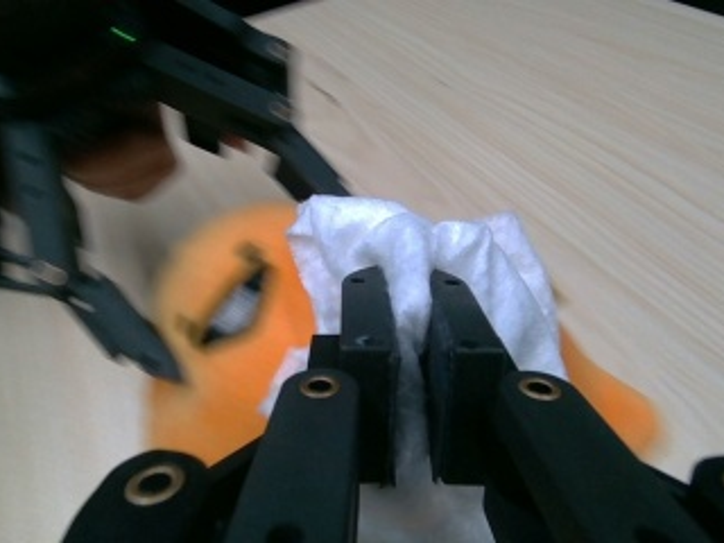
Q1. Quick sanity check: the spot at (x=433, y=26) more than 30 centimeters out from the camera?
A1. yes

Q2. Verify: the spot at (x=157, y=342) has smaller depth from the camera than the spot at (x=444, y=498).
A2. no

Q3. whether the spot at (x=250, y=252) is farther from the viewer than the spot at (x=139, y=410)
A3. no

